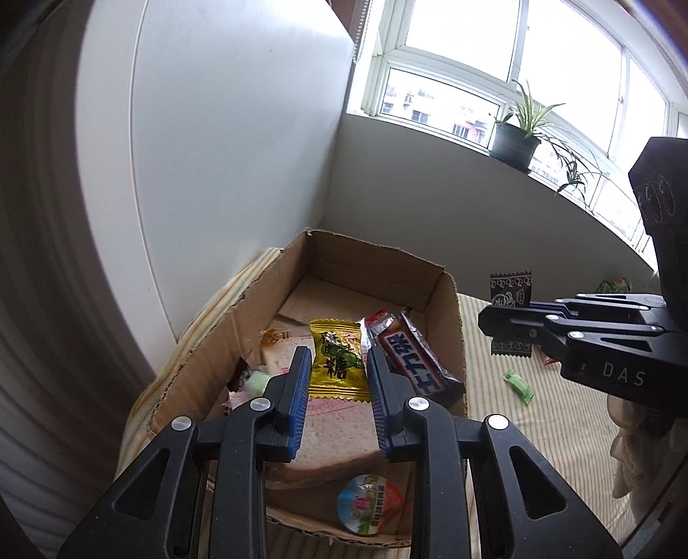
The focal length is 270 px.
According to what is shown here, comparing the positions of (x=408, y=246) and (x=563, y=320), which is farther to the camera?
(x=408, y=246)

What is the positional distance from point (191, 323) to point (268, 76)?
263mm

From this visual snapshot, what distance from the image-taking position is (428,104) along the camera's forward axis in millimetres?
1101

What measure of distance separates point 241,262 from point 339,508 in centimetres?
27.5

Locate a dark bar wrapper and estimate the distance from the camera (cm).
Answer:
[419,366], 17.1 cm

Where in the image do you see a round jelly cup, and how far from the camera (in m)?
(370, 508), 0.115 m

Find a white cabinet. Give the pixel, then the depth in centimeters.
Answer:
(215, 151), 18.2 centimeters

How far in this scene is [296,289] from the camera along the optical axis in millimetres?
291

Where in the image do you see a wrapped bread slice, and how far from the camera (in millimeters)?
(336, 434), 141 millimeters

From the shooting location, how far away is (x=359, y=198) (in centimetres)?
71.4

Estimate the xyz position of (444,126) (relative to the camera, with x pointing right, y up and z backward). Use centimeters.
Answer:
(56.7, 85.5, -115.3)

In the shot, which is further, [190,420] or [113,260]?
[113,260]

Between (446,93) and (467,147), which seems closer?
(467,147)

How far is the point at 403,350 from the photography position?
181 millimetres

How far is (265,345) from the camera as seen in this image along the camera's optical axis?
0.188 meters

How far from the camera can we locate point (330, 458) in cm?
12.9

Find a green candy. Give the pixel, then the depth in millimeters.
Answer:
[518,385], 230 millimeters

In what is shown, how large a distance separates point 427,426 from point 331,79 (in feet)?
1.846

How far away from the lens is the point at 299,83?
282 millimetres

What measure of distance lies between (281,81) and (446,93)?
1285 mm

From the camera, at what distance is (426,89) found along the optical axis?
105.3cm

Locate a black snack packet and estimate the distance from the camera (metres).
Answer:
(511, 290), 0.134 metres

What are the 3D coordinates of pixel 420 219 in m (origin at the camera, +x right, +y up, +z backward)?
(0.233, 0.188, -0.713)
